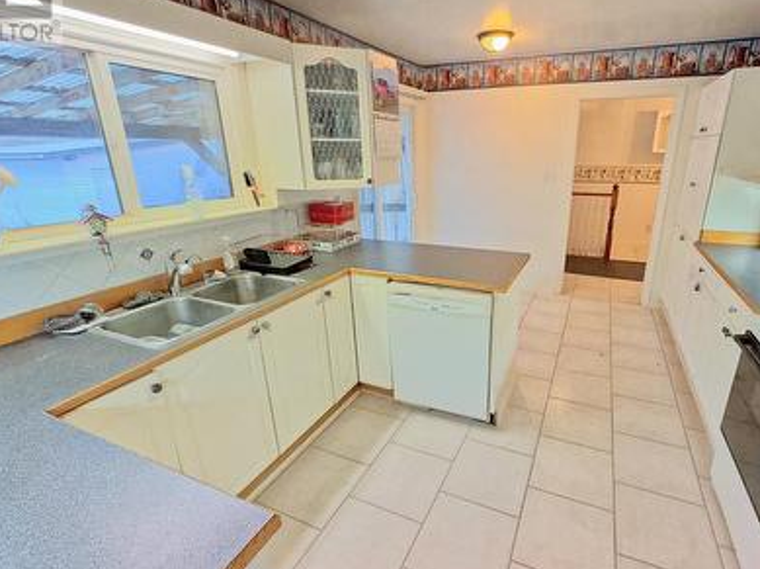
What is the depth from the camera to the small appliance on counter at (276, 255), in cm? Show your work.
Edges: (239, 266), (311, 253)
Actual size parallel to the image plane: about 39.7 cm
Apparent size = sqrt((311 - 239)^2 + (266 - 253)^2) = 73 px
Focal length: about 400 px
Depth = focal length * actual size / apparent size = 400 * 39.7 / 73 = 217.5 cm
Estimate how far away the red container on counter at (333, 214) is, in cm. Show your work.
Edges: (306, 213), (355, 213)
Actual size parallel to the image plane: about 33.7 cm
Apparent size = 355 - 306 = 49 px
Depth = focal length * actual size / apparent size = 400 * 33.7 / 49 = 275.1 cm
